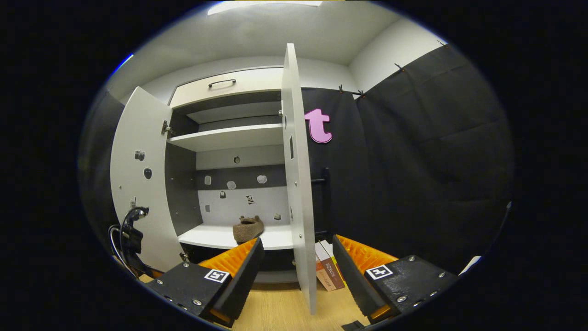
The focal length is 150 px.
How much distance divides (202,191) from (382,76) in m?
2.450

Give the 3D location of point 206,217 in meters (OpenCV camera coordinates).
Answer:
(-0.513, 0.319, 0.701)

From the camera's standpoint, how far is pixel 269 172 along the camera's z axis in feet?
2.565

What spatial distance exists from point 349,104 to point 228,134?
3.635ft

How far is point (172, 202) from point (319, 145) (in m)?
0.988

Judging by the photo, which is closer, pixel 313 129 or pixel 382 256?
pixel 382 256

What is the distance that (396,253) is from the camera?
27.17 inches

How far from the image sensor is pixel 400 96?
2.513 feet

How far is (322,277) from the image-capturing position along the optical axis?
16.89 inches

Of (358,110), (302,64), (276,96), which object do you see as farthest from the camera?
(302,64)

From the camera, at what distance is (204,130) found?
759mm

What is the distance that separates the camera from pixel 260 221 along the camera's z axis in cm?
63.2

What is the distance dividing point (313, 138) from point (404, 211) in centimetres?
88.3

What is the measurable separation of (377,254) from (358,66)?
2.965 metres

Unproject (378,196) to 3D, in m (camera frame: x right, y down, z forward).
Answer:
(0.636, 0.242, 0.967)

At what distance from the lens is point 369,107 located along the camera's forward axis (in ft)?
3.614

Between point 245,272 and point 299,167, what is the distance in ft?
0.537

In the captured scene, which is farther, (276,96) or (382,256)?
(276,96)

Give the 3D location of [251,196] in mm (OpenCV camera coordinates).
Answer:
(-232, 169, 753)

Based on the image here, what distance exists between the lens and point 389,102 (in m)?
0.873

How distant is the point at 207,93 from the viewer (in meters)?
0.484

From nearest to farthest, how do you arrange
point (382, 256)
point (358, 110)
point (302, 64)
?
point (382, 256), point (358, 110), point (302, 64)

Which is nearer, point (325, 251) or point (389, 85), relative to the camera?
point (325, 251)
